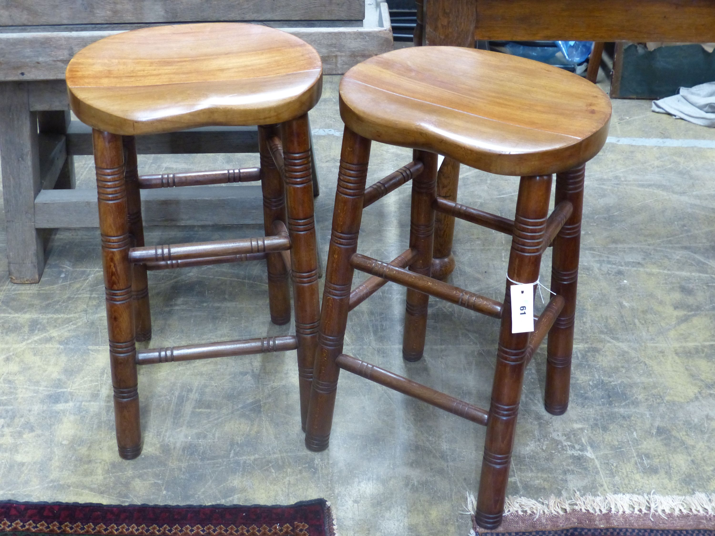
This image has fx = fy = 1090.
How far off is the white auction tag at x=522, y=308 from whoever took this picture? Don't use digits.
One hundred sixty-eight centimetres.
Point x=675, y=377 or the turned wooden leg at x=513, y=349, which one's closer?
The turned wooden leg at x=513, y=349.
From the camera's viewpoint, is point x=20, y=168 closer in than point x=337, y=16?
No.
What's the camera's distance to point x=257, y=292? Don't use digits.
Two hundred forty-eight centimetres.
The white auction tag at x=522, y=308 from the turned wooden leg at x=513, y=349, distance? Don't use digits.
Nine centimetres.
